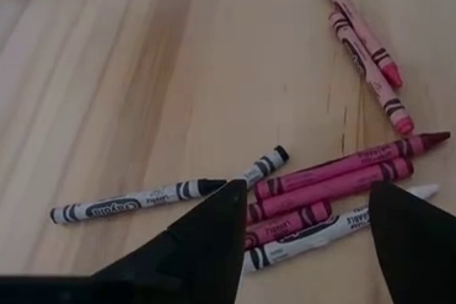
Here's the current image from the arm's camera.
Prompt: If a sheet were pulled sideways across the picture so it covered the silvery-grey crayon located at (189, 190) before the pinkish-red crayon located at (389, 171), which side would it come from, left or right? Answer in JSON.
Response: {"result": "left"}

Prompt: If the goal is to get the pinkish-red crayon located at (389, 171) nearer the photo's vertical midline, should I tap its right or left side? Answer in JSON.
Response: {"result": "right"}

